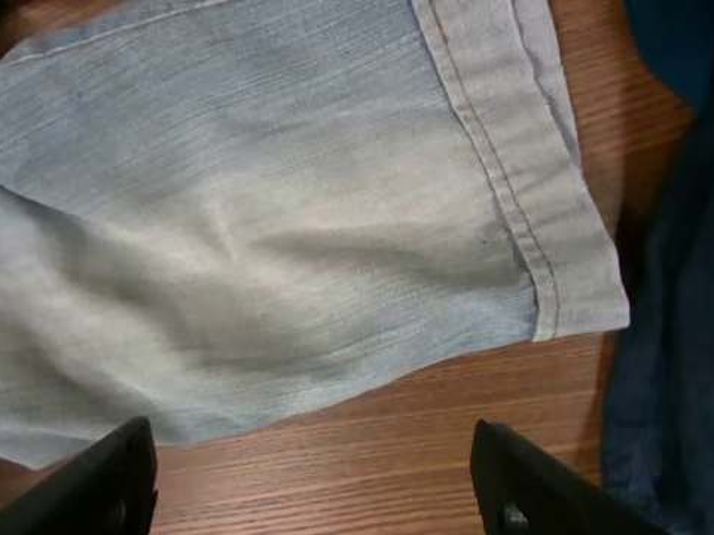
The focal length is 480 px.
How far is the spot at pixel (x=699, y=64) from me, looking through this camera? Tell me briefly.

Approximately 178 millimetres.

I'm wondering how far the spot at pixel (x=684, y=326) is from the spot at pixel (x=632, y=326). Tell me briefly.

Roughly 18 millimetres.

I'd like the distance from the camera to the spot at pixel (x=286, y=293). Tell me briefly.

About 224 millimetres.

camera to the spot at pixel (x=641, y=63) distance pls
Answer in a sentence.

Its depth is about 191 millimetres.

What's the range from the camera to the spot at pixel (x=461, y=358)? Answer in a sentence.

I'd estimate 224 millimetres.

distance from the spot at pixel (x=641, y=63) to the spot at pixel (x=286, y=293)? Answer in a sentence.

I get 172 millimetres.

Tell me the distance from the camera to the spot at pixel (x=632, y=326). Tell me briefly.

About 207 millimetres.

